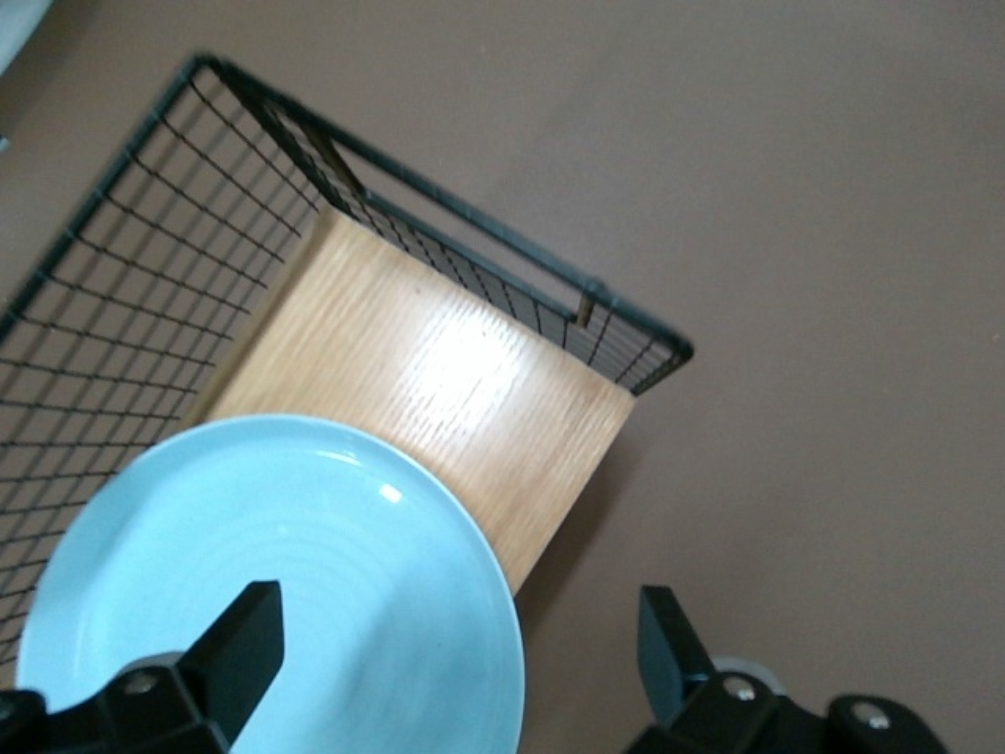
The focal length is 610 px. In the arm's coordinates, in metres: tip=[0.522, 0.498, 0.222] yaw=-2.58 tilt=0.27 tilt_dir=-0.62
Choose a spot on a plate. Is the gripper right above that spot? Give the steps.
Plate: pixel (402, 660)
Going straight down, the gripper lands at: (492, 566)
Gap right in the picture ≈ -0.036 m
Gap up in the picture ≈ -0.036 m
Picture right, in the arm's axes = (cos(yaw), sin(yaw)) = (cos(-2.58), sin(-2.58)) = (-0.846, -0.533)
Picture up, in the arm's axes = (-sin(yaw), cos(yaw)) = (0.533, -0.846)
Move = gap right * picture right + gap up * picture up = -0.036 * (-0.846, -0.533) + (-0.036) * (0.533, -0.846) = (0.011, 0.050) m
Goal = tip + move = (0.522, 0.498) + (0.011, 0.050) = (0.533, 0.548) m
Distance to move = sqrt(0.011^2 + 0.050^2) = 0.051 m
Lined up (within 0.02 m)? 0.051 >= 0.02, so no
